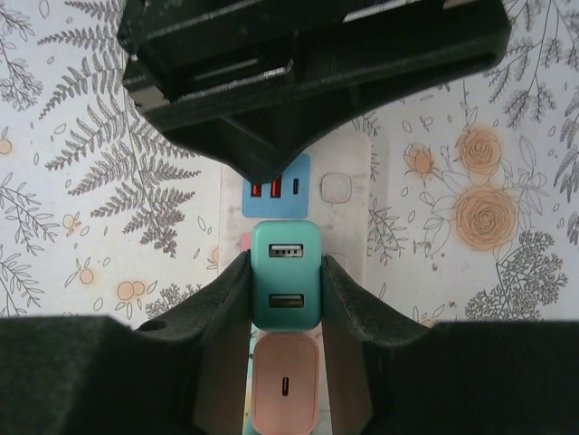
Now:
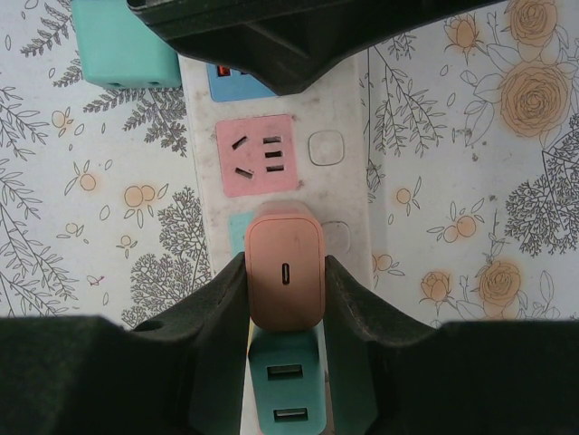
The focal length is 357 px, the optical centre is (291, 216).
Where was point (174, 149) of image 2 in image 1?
[165, 250]
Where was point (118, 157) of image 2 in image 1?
[115, 255]
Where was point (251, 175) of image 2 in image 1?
hidden
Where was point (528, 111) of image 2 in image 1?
[481, 228]
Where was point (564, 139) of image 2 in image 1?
[515, 253]
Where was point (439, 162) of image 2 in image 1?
[401, 271]
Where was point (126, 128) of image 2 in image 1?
[125, 231]
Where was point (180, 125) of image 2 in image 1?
[172, 230]
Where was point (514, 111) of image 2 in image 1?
[468, 227]
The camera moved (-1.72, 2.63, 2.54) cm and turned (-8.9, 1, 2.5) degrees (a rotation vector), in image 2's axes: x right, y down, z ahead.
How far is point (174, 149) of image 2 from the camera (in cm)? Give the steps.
Same point in image 1: (165, 250)
Lens distortion: small
With the camera's turn undone = (165, 250) rotated by (8.9, -1, -2.5) degrees = (159, 200)
Disparity in y = 200 − 149 = 51 px
Pixels from centre = 200 − 216 = -16 px
Depth = (focal length × move down − pixels from centre × move ahead) ÷ disparity = (357 × 2.63 − (-16) × 2.54) ÷ 51 = (938.91 − (-40.64)) ÷ 51 = 979.55 ÷ 51 = 19.2 cm
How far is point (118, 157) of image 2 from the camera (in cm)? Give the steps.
Same point in image 1: (115, 255)
Lens distortion: small
With the camera's turn undone = (115, 255) rotated by (8.9, -1, -2.5) degrees = (109, 207)
Disparity in y = 207 − 157 = 50 px
Pixels from centre = 207 − 216 = -9 px
Depth = (focal length × move down − pixels from centre × move ahead) ÷ disparity = (357 × 2.63 − (-9) × 2.54) ÷ 50 = (938.91 − (-22.86)) ÷ 50 = 961.77 ÷ 50 = 19.2 cm
